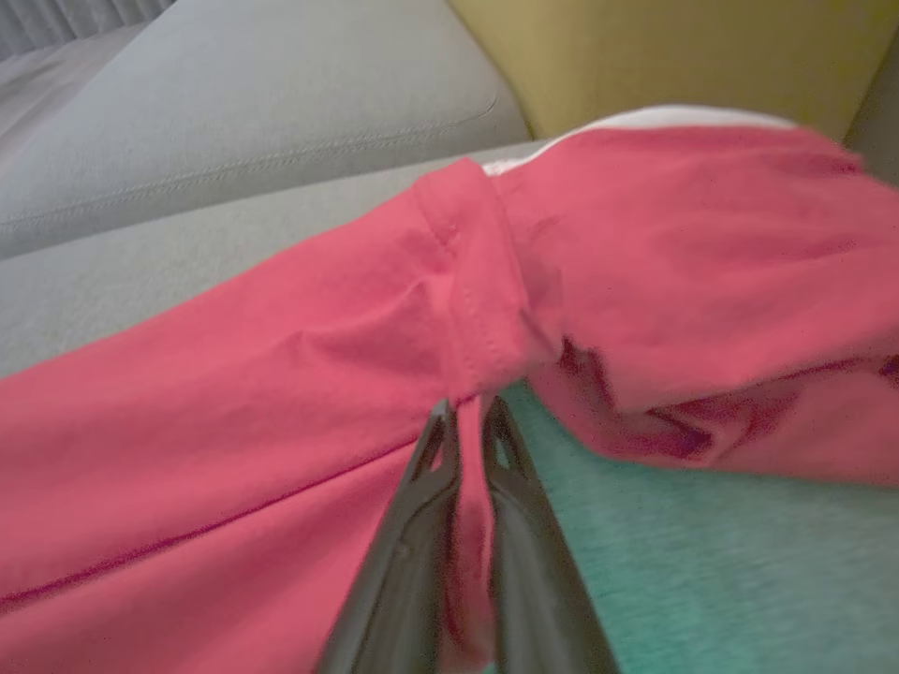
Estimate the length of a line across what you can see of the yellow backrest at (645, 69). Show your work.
Real size: about 34.7 cm
Endpoints: (500, 69), (876, 69)
Size in the image = 876 - 500 = 376 px
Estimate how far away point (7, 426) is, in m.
0.130
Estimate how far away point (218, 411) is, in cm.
13.0
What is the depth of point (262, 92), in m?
0.434
